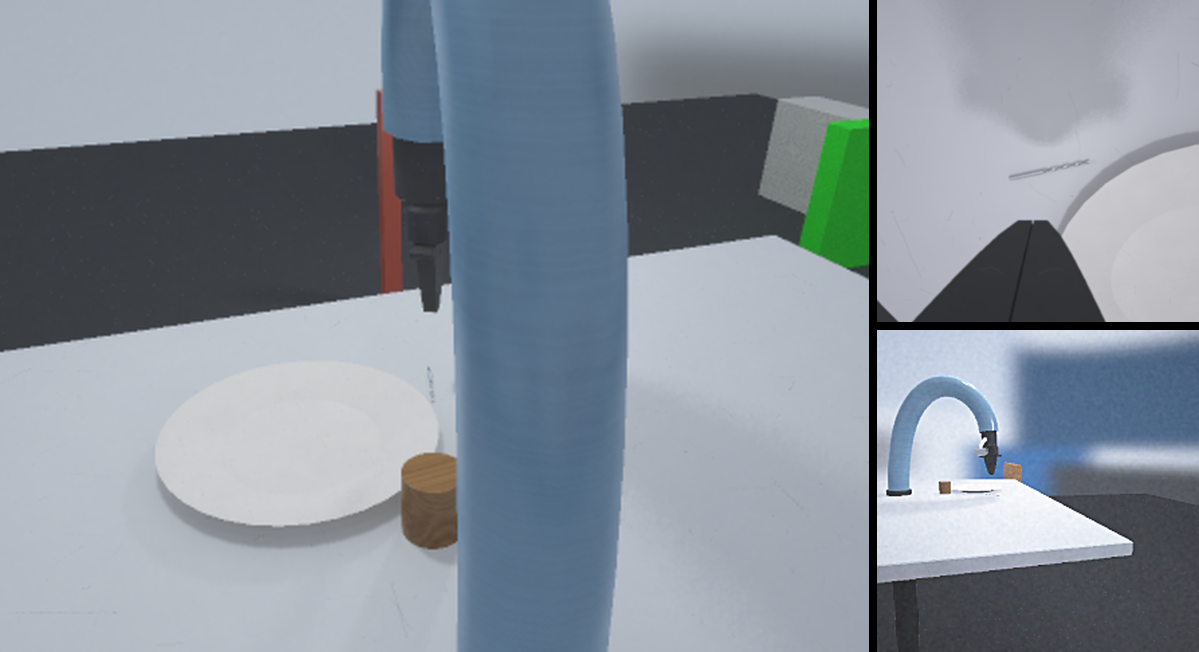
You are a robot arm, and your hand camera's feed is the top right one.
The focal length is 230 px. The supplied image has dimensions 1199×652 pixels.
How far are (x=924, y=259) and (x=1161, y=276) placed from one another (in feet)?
0.665

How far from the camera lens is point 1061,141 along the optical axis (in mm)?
163

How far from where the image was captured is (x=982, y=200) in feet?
0.610

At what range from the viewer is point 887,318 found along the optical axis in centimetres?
145.6

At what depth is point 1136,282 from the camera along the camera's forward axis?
181mm

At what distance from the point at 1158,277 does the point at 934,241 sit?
0.190 metres

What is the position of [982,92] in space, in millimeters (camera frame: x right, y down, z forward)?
(-37, -47, 162)

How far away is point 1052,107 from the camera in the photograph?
0.157 m

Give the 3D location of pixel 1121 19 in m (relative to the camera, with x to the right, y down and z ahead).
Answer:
(0.051, -0.086, 0.136)

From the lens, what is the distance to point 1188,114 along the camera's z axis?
0.471 ft

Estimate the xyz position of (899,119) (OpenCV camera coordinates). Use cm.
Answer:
(-9.9, -3.0, 17.8)

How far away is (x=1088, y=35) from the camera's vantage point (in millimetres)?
141

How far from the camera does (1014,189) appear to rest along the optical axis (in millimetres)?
179

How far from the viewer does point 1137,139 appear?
0.504ft

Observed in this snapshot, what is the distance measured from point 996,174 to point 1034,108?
2.24 inches
